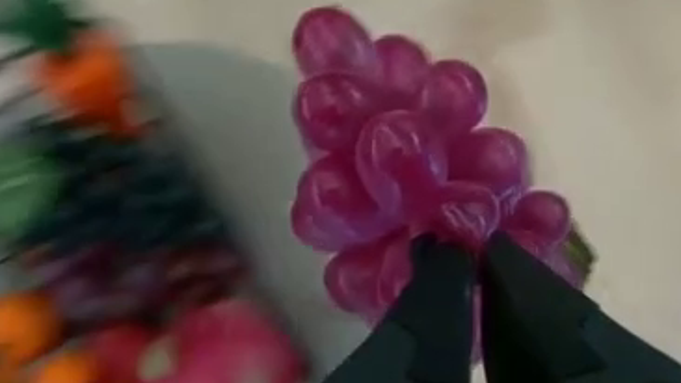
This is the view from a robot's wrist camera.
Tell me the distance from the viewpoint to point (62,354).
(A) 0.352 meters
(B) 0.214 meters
(A)
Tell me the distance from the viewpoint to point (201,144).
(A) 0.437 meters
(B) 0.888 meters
(A)
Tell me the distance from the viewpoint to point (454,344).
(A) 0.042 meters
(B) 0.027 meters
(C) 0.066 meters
(C)
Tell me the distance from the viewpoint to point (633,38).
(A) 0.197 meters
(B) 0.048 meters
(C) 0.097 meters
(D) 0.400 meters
(D)
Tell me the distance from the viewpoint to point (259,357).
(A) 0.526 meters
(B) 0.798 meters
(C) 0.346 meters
(C)
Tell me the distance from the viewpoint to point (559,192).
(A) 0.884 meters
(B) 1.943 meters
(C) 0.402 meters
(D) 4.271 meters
(C)
